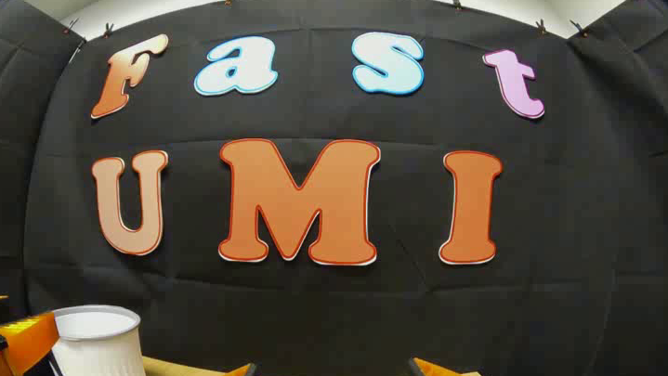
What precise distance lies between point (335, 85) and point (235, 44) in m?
0.326

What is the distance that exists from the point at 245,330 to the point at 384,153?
55.9cm

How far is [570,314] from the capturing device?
22.09 inches

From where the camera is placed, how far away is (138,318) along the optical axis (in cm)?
44.4

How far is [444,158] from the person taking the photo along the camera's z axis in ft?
2.089

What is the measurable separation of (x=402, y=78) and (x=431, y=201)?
13.69 inches

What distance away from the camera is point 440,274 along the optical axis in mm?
600

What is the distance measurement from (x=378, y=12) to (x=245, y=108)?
0.499 m

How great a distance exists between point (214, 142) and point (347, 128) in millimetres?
311

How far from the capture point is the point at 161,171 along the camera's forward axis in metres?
0.644

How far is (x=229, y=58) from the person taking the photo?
69.8cm

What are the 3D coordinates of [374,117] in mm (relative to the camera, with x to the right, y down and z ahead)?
(93, -185, 659)

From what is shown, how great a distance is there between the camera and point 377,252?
2.010 feet

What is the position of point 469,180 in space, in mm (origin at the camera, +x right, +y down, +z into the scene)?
(307, -28, 627)

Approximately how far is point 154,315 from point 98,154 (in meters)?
0.549

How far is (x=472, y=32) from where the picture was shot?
2.305 feet

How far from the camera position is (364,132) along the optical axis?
654mm

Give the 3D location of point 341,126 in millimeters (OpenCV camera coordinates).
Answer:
(17, -158, 658)
